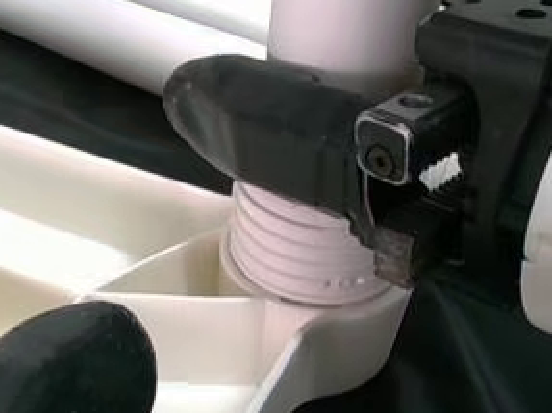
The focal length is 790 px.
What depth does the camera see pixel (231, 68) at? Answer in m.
0.166

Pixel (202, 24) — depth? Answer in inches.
12.0

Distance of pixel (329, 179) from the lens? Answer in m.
0.147

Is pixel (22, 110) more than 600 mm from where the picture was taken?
No

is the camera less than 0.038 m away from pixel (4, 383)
No

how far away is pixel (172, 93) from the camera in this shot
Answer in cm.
17.6

